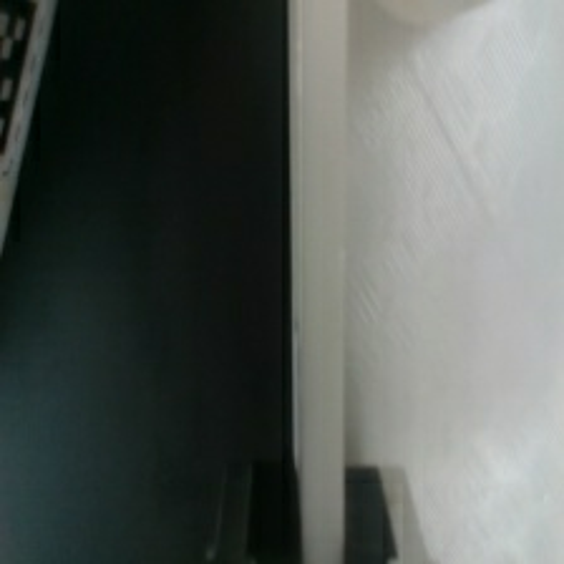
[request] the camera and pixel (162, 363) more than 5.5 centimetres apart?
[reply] yes
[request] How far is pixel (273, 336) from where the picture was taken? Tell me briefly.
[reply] Roughly 9.7 centimetres.
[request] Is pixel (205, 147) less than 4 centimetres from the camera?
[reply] no
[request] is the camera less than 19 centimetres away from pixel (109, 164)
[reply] yes
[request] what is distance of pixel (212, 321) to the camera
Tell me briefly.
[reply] Maybe 9.6 centimetres.
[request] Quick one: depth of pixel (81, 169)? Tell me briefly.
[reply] The depth is 9.2 centimetres.
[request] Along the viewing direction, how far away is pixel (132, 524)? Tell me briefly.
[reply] About 10.4 centimetres from the camera.
